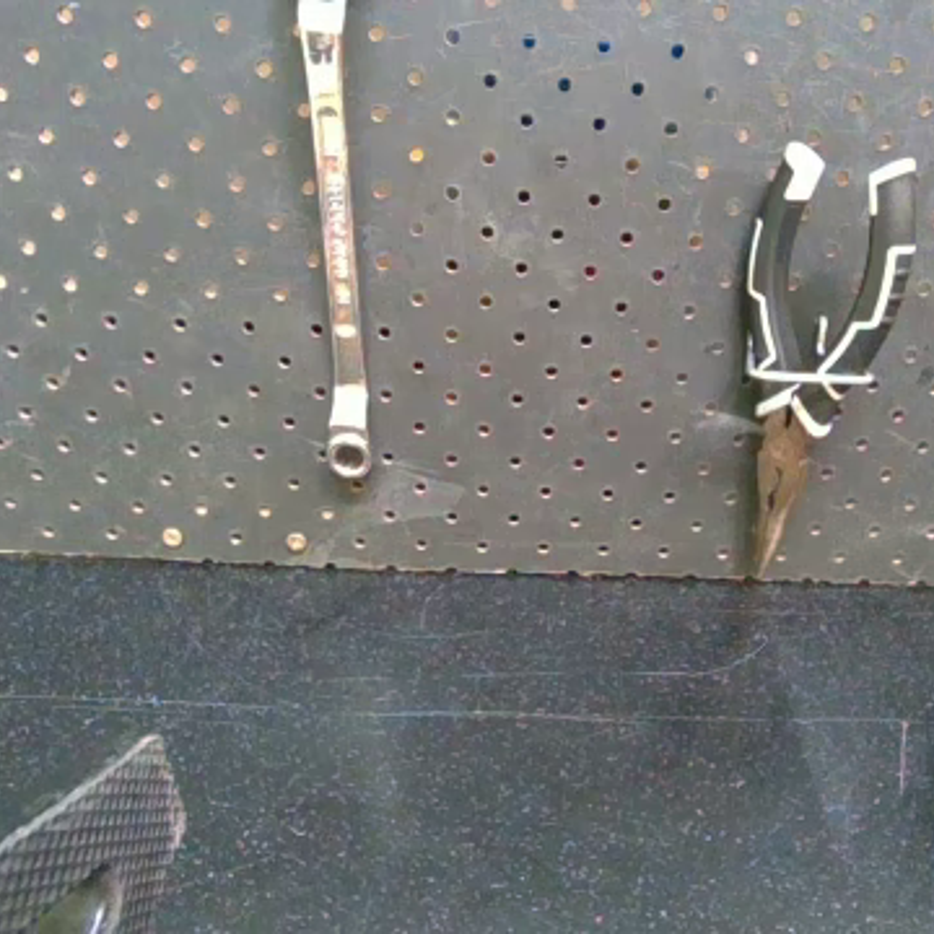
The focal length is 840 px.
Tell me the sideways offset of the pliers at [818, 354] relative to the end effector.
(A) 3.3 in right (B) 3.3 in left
(A) 3.3 in right

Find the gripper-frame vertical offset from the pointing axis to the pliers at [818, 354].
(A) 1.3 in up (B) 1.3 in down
(B) 1.3 in down

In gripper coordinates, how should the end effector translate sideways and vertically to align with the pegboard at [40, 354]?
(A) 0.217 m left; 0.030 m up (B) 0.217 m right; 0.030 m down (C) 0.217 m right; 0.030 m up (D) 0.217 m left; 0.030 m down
(D) 0.217 m left; 0.030 m down

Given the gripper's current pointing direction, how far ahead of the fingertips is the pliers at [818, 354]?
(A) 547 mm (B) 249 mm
(B) 249 mm

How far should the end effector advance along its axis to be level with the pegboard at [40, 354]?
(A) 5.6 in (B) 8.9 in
(B) 8.9 in

